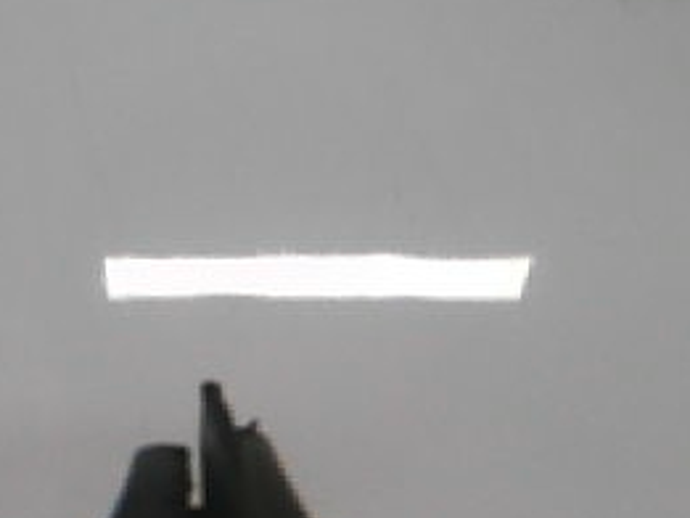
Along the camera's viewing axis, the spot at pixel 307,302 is 14 in out.
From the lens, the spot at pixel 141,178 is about 14 in away.
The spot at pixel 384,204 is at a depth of 14 in.
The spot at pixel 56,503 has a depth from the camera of 14 in.
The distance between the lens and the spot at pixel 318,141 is 14 in.
